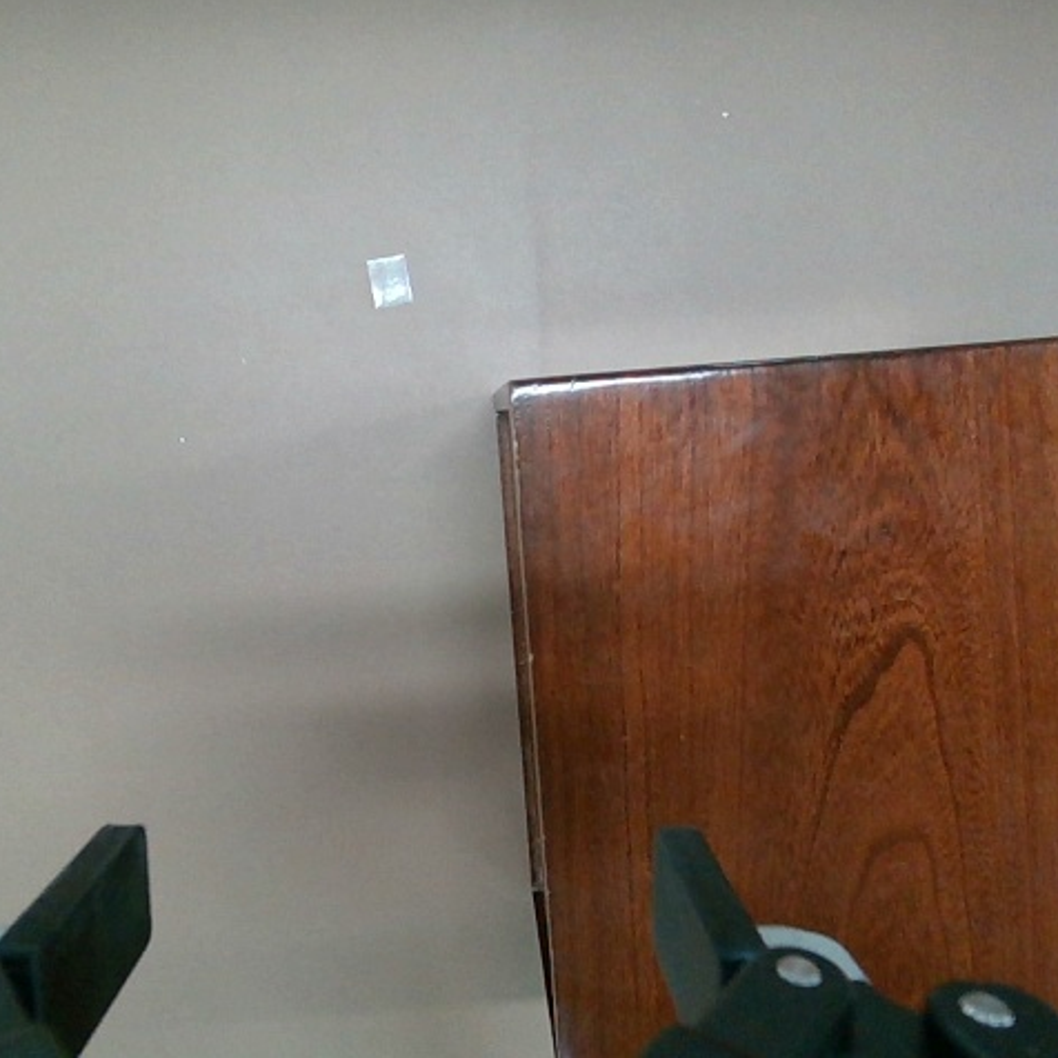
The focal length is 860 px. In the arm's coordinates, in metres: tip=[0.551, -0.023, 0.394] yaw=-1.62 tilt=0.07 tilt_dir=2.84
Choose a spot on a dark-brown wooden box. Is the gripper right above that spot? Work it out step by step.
Dark-brown wooden box: pixel (830, 592)
Spot straight below the gripper: (449, 534)
Error right in the image ≈ 0.159 m
Error up in the image ≈ 0.007 m (as if seen from straight overhead; perspective puts the point's pixel below the landing spot)
Image right, in the arm's axes = (cos(yaw), sin(yaw)) = (cos(-1.62), sin(-1.62)) = (-0.049, -0.999)
Image up, in the arm's axes = (-sin(yaw), cos(yaw)) = (0.999, -0.049)
Move = error right × image right + error up × image up = 0.159 × (-0.049, -0.999) + 0.007 × (0.999, -0.049) = (-0.001, -0.159) m
Goal = tip + move = (0.551, -0.023) + (-0.001, -0.159) = (0.550, -0.182) m
Distance to move = √((-0.001)² + (-0.159)²) = 0.159 m
Lined up (within 0.02 m)? 0.159 ≥ 0.02, so no
